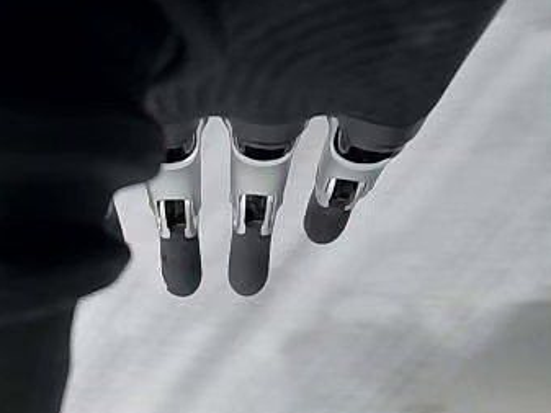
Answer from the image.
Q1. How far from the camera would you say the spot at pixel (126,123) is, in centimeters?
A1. 4.7

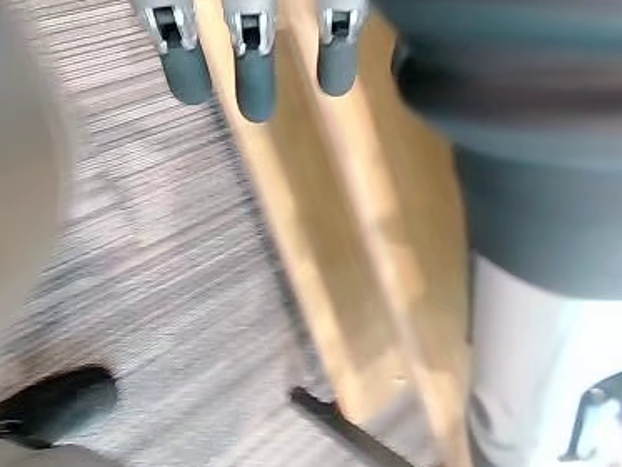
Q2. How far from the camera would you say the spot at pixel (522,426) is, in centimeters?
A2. 8.3

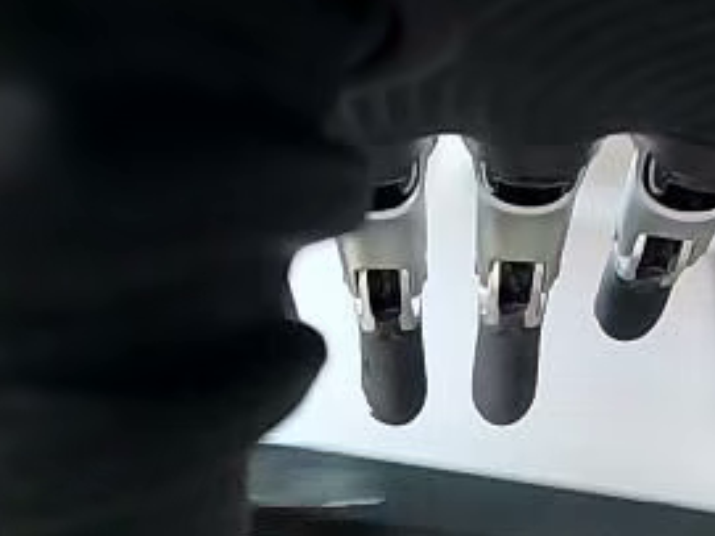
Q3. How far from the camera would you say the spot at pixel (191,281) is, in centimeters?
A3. 5.1

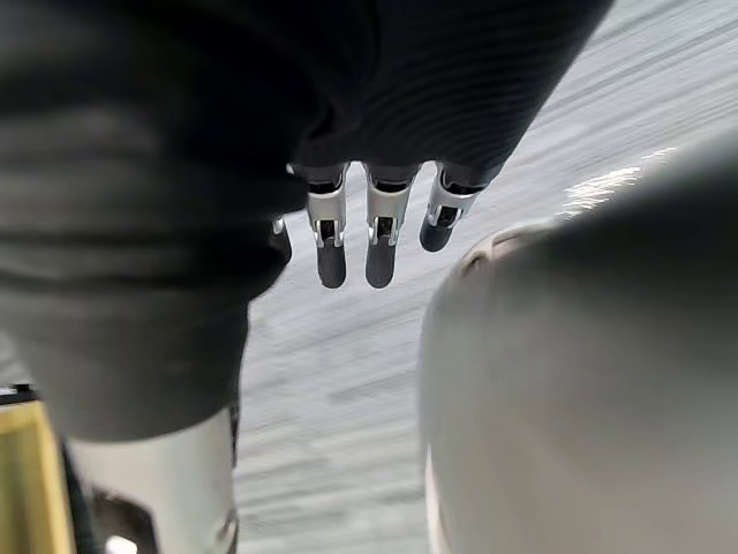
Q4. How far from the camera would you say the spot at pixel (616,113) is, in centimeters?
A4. 46.8

